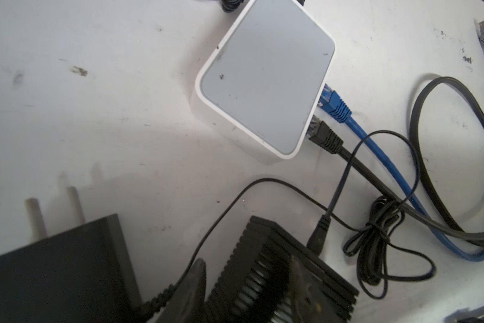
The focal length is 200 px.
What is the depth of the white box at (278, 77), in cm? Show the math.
Physical span ≈ 7.0 cm
Opposite edges: (221, 39), (317, 104)
Span in the image = √((317 - 221)² + (104 - 39)²) = 116 px
Depth = focal length × physical span / span in the image = 200 × 7.0 / 116 = 12.1 cm
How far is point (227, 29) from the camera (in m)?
0.140
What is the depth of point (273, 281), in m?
0.089
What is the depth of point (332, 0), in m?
0.193
